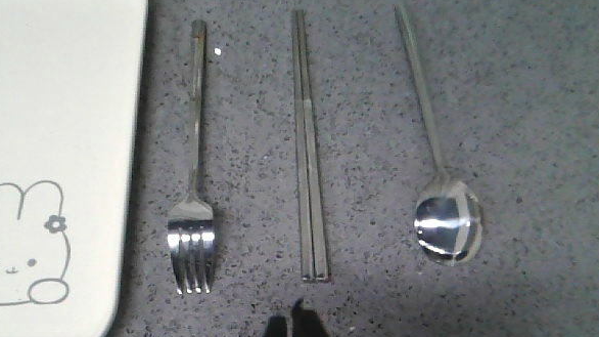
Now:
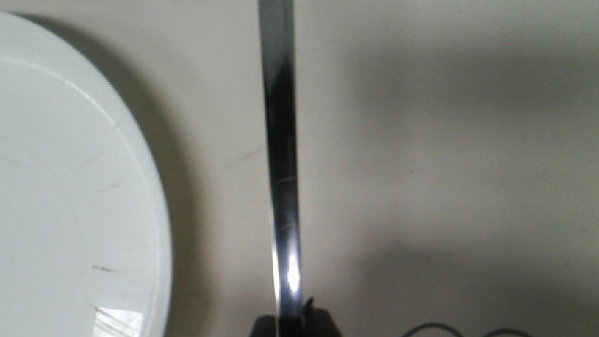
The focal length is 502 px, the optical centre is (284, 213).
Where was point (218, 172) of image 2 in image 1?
out of view
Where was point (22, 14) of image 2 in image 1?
out of view
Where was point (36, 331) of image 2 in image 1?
out of view
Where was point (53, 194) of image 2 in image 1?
out of view
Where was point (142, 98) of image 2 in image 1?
out of view
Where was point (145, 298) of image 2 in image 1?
out of view
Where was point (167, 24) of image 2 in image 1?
out of view
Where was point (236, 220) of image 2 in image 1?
out of view
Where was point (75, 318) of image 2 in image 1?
out of view
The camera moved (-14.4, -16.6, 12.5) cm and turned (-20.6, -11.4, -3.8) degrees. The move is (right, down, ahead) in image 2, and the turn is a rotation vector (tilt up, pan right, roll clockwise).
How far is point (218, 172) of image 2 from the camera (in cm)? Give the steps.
In image 1: out of view, so can't triangulate
Depth by eye ≈ 17.7 cm
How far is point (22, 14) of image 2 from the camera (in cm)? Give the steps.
In image 1: out of view, so can't triangulate
Depth by eye ≈ 19.4 cm
